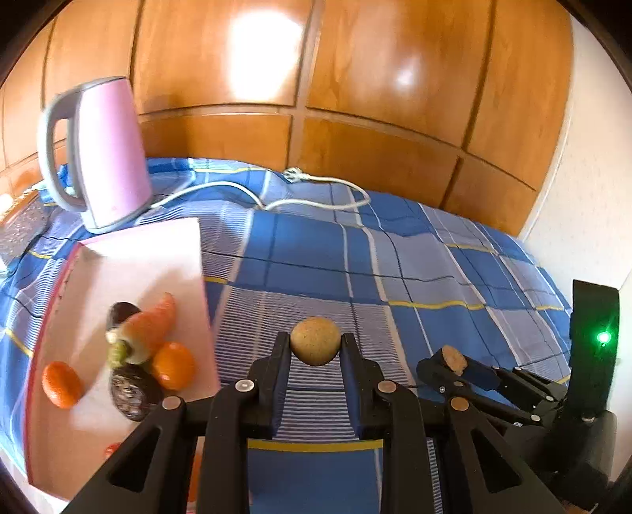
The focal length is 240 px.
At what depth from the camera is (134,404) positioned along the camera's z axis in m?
0.111

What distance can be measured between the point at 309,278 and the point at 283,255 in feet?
0.160

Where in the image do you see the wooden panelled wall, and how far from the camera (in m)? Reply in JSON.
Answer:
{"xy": [356, 79], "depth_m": 0.350}

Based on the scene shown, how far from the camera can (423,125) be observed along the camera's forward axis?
412 millimetres

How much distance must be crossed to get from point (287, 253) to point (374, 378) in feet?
0.786

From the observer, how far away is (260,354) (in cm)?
19.4

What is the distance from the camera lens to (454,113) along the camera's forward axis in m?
0.383

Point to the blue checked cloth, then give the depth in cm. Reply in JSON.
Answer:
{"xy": [316, 253], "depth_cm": 31.6}

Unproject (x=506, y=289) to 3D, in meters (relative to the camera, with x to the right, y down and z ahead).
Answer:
(0.350, 0.025, 0.338)

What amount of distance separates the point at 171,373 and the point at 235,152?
45.0cm

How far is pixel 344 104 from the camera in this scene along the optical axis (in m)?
0.388

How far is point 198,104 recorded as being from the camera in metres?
0.359

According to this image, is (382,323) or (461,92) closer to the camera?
(382,323)

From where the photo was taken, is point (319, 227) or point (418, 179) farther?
point (418, 179)

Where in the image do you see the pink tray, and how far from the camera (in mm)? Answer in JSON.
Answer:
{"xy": [130, 253], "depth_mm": 247}

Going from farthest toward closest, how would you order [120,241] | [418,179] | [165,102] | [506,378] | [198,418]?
[418,179], [165,102], [120,241], [506,378], [198,418]

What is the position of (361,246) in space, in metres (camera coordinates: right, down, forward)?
(0.067, -0.041, 0.335)

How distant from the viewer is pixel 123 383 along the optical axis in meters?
0.110

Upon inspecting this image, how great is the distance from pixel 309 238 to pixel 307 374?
19.3 centimetres

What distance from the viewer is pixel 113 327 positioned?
141 millimetres
